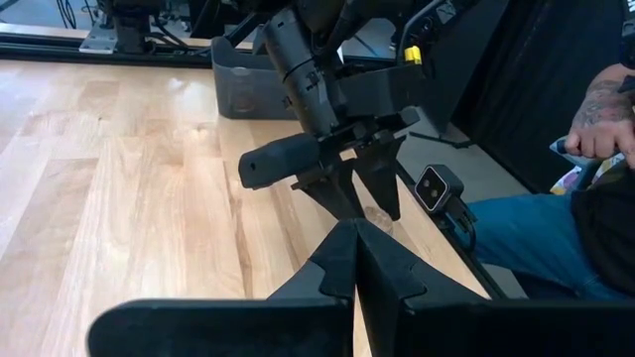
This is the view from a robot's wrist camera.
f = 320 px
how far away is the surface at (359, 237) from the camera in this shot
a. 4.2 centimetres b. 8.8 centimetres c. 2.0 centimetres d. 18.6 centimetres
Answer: b.
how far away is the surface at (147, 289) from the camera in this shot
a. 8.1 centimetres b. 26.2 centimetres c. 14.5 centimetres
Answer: b.
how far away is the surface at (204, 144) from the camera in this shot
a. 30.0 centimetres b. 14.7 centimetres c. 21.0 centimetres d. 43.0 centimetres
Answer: d.
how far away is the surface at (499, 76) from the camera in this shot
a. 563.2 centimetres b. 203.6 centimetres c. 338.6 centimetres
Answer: b.
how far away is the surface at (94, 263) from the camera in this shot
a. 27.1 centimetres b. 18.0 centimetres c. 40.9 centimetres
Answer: a.
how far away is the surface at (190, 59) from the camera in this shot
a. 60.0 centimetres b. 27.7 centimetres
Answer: a.
